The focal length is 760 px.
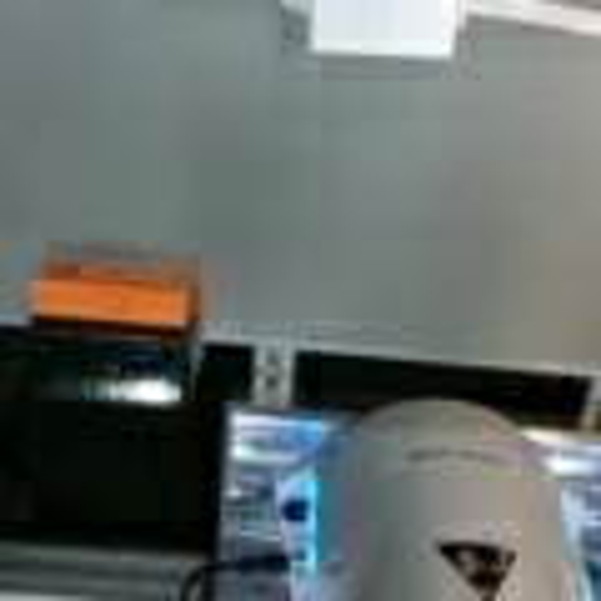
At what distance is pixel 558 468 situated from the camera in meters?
0.45

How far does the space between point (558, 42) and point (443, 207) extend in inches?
2.54

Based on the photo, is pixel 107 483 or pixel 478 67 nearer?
pixel 478 67

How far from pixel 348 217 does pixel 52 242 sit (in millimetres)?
111

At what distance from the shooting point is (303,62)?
25.6 centimetres

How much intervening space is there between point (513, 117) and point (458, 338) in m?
0.09

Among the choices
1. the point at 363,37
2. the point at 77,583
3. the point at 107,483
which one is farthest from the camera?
the point at 107,483

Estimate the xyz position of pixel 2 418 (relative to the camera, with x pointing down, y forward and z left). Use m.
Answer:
(0.121, 0.992, 0.416)

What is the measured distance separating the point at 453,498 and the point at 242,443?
0.13m

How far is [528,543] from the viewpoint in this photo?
1.193 feet

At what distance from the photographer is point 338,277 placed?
0.943 feet

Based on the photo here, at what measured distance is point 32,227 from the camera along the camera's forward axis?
0.928 feet

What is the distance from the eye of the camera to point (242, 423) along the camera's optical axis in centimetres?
44.3

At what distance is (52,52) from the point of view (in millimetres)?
257

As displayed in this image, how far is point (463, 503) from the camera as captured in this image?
373 millimetres

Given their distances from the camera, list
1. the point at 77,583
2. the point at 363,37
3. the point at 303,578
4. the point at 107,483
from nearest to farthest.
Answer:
the point at 363,37, the point at 303,578, the point at 77,583, the point at 107,483

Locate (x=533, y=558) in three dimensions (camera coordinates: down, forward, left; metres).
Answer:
(0.109, 0.357, -0.097)

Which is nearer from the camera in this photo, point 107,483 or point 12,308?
point 12,308

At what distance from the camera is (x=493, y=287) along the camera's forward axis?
28.8cm

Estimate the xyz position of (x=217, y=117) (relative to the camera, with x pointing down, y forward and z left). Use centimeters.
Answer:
(-7.2, 26.3, 3.7)

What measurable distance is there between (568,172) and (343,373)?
19.8 cm

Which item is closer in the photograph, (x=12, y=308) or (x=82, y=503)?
(x=12, y=308)

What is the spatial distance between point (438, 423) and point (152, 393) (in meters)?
0.18
